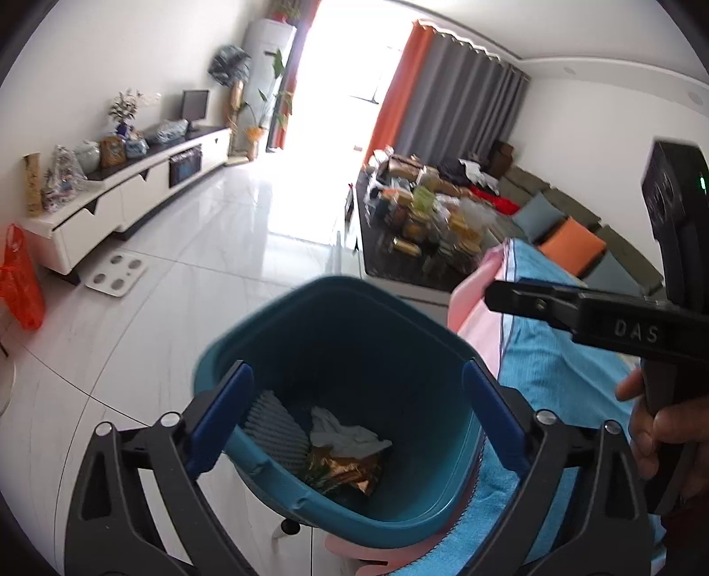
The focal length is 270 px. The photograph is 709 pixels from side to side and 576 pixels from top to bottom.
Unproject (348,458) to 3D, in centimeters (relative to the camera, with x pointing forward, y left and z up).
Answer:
(26.0, 0.8, -19.4)

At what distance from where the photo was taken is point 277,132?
2974mm

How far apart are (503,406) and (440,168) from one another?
3.00 metres

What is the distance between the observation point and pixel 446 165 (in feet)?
8.58

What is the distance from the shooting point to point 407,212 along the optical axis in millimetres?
1027

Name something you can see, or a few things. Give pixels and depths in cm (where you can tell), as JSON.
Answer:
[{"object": "gold foil wrapper", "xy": [350, 472]}, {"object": "teal bin", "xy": [337, 310], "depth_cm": 26.2}, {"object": "crumpled white tissue", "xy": [346, 434], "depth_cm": 27.8}]

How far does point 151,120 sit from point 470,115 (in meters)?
3.61

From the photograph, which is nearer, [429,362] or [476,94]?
[429,362]

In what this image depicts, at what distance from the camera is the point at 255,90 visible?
2.29 meters

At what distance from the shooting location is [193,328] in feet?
2.98

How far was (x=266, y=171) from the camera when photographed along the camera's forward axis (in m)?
2.55

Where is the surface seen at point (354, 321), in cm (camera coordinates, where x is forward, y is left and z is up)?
(26.1, 0.2, -3.5)

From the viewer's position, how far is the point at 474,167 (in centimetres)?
265.4

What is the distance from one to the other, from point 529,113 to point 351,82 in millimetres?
2448

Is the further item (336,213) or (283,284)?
(336,213)

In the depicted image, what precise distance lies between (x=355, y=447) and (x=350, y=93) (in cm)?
386.7

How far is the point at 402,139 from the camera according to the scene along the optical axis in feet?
10.45

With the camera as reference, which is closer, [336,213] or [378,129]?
[336,213]
